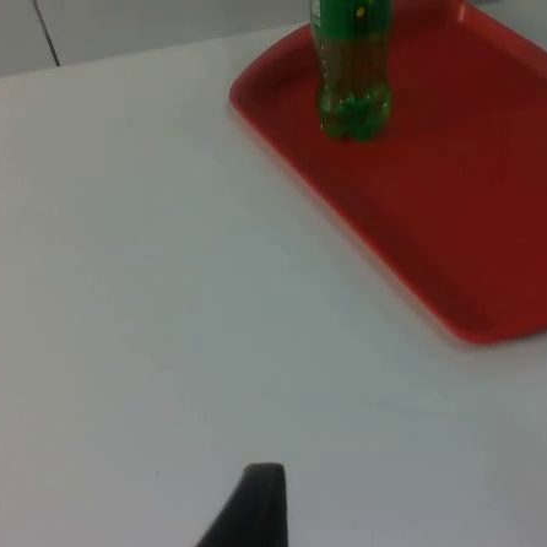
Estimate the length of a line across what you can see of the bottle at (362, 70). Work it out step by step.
Actual size ≈ 5.1 cm
Edge pixels: (320, 70), (386, 70)
Apparent size = 386 − 320 = 66 px
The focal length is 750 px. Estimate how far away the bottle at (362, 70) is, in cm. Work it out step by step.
Depth = focal length × actual size / apparent size = 750 × 5.1 / 66 = 58.0 cm
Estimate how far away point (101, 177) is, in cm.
61.0
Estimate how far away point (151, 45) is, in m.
0.718
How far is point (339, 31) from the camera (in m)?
0.536
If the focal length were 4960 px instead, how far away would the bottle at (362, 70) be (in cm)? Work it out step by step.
Depth = focal length × actual size / apparent size = 4960 × 5.1 / 66 = 383.3 cm
